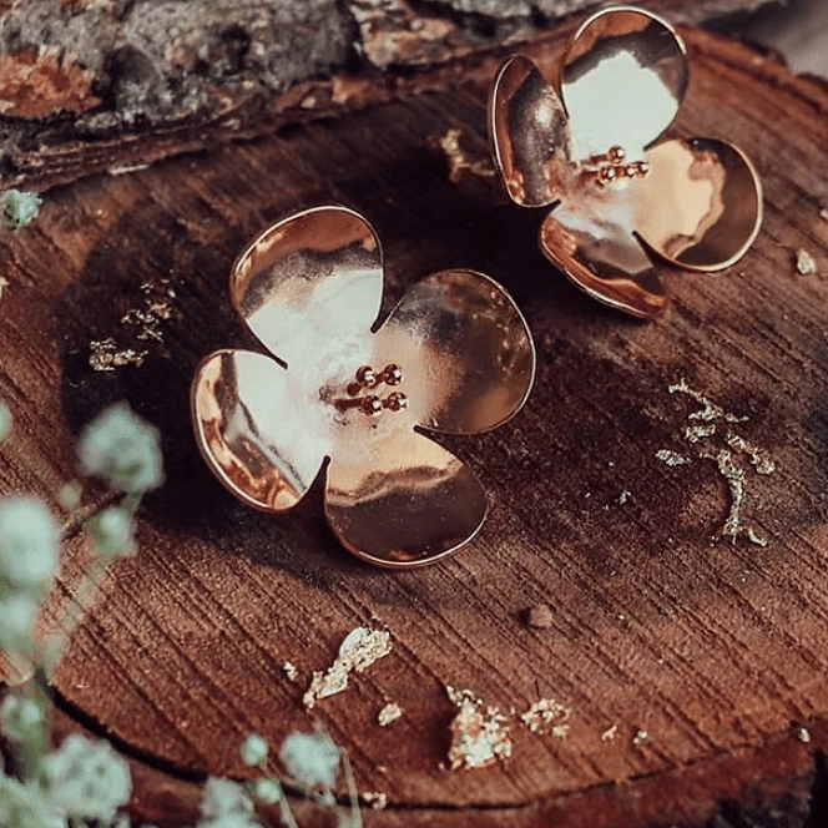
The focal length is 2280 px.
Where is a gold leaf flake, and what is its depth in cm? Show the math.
Location: (348, 662)
Edges: (303, 703), (387, 630)
Apparent size = sqrt((387 - 303)^2 + (703 - 630)^2) = 111 px
Real size ≈ 1.1 cm
Distance from the camera = focal length * real size / apparent size = 2280 * 1.1 / 111 = 22.6 cm
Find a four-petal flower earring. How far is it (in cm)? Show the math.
Location: (361, 389)
Edges: (253, 242), (468, 539)
Apparent size = sqrt((468 - 253)^2 + (539 - 242)^2) = 367 px
Real size ≈ 3.7 cm
Distance from the camera = focal length * real size / apparent size = 2280 * 3.7 / 367 = 23.0 cm
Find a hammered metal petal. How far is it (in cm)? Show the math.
Location: (459, 352)
Edges: (427, 277), (493, 428)
Apparent size = sqrt((493 - 427)^2 + (428 - 277)^2) = 165 px
Real size ≈ 1.7 cm
Distance from the camera = focal length * real size / apparent size = 2280 * 1.7 / 165 = 23.5 cm
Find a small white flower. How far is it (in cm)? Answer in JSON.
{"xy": [122, 450], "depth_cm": 22.5}
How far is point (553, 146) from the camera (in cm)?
25.0
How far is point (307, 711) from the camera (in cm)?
21.2
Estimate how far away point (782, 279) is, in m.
0.25
